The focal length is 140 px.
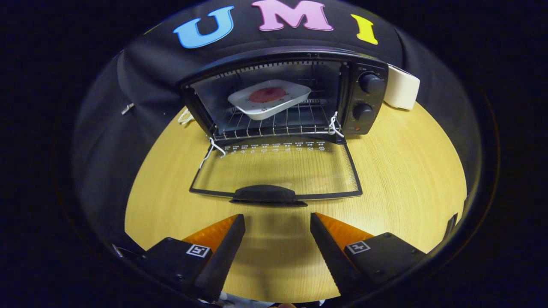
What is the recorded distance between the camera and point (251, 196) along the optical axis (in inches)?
7.47

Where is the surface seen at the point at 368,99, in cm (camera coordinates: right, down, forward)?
(13.8, -10.6, 16.1)

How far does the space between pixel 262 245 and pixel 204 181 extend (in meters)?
0.164

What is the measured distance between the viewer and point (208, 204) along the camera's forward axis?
0.672 ft

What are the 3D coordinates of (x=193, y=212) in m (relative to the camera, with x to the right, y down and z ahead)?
(-0.148, 0.106, 0.197)

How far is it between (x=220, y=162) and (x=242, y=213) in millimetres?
123

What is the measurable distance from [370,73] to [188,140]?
17.01 inches

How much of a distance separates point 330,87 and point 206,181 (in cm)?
29.9

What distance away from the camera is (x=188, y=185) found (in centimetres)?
23.4

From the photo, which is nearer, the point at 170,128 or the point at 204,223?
the point at 204,223

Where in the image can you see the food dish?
(269, 99)

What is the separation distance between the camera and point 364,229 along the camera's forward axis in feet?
0.469

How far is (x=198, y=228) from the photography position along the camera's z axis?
0.581 ft

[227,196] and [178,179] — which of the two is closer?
[227,196]

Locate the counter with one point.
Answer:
(406,171)

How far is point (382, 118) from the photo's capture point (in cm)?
27.2

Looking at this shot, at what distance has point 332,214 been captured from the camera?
16.9 cm

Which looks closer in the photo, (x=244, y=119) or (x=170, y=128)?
(x=244, y=119)

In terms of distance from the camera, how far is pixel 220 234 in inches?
3.79
